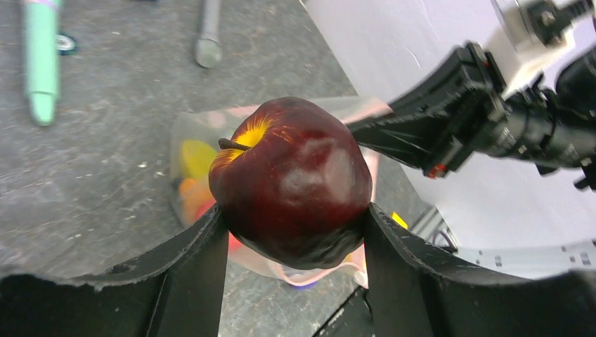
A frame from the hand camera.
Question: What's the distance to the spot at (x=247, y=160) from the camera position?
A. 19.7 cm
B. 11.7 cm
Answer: B. 11.7 cm

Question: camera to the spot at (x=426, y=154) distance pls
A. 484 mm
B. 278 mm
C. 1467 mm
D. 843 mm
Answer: B. 278 mm

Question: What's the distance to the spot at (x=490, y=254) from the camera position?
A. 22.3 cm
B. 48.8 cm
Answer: B. 48.8 cm

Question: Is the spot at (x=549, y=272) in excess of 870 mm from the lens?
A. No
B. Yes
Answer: A. No

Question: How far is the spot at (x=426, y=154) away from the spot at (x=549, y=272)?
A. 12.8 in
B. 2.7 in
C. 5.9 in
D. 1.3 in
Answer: A. 12.8 in

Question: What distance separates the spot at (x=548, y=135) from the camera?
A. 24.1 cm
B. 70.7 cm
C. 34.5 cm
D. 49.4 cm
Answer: A. 24.1 cm

